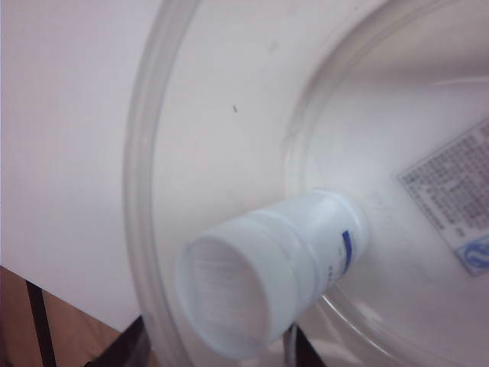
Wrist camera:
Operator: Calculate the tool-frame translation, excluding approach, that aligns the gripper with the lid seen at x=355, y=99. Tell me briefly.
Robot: Go 4.3 centimetres right and 4.5 centimetres up.
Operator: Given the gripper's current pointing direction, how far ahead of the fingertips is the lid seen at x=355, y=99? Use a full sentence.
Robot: The approach depth from the fingertips to the lid seen at x=355, y=99 is about 5.2 centimetres.
